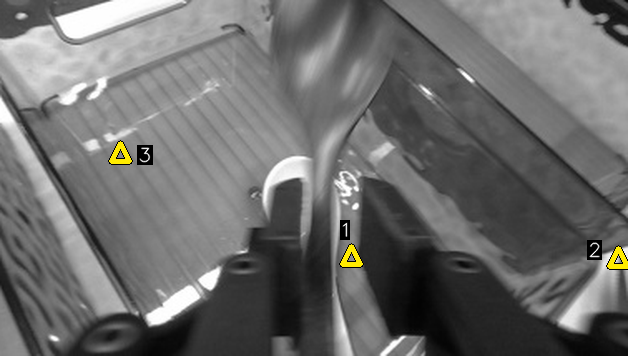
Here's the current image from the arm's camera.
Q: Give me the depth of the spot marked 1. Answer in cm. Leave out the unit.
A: 20.8
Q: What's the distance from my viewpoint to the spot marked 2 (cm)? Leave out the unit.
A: 24.2
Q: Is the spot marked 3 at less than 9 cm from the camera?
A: no
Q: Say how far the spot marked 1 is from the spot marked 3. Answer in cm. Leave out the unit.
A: 15.1
